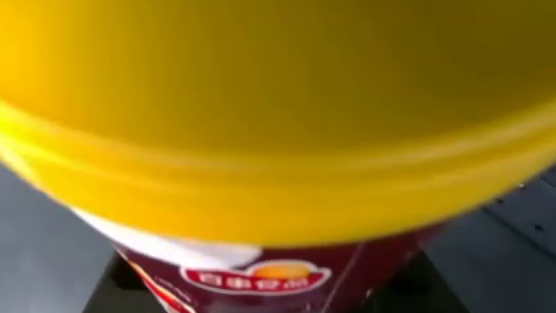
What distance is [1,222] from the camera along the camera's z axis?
268mm

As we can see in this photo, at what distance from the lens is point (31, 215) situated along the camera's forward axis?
0.271 metres

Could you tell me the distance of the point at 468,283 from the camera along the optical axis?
262 millimetres

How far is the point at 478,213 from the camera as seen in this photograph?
0.926ft

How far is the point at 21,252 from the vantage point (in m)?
0.258

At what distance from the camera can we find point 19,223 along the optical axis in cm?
26.8

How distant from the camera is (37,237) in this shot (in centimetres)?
26.4
